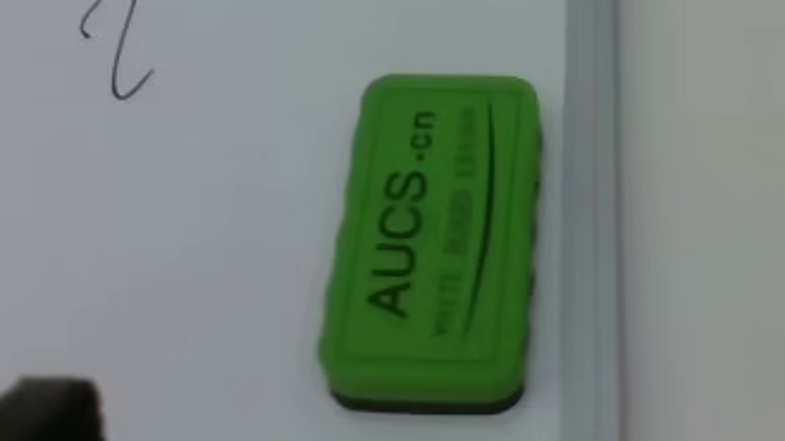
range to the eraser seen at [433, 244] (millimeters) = 434
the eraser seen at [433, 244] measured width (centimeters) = 5.8
